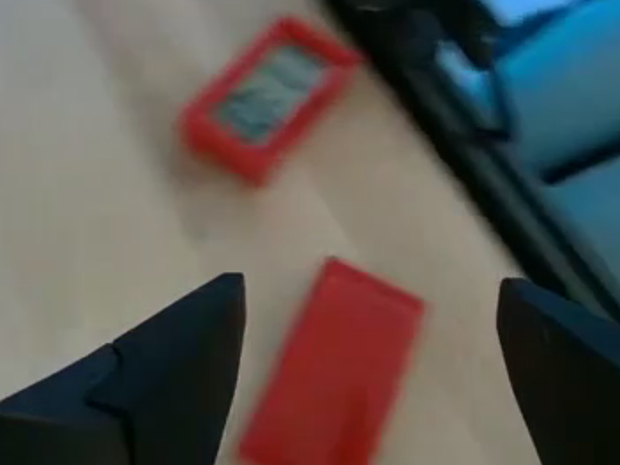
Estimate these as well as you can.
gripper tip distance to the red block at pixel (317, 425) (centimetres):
5.9
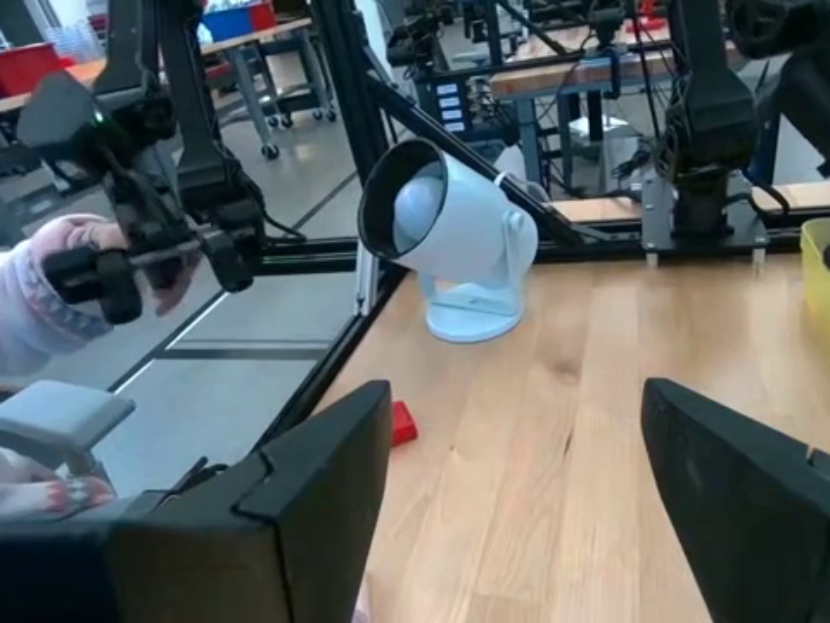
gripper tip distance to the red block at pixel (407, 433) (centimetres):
35.1
